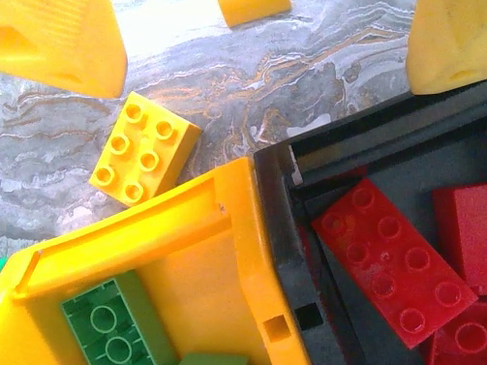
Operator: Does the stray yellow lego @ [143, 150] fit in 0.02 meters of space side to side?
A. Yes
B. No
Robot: B
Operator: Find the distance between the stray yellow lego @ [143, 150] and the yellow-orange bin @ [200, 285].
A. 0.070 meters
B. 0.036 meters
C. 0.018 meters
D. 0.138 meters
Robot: A
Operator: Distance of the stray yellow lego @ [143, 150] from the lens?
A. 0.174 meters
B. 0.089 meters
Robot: A
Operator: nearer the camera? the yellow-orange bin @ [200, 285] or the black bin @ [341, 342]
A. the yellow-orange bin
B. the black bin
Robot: B
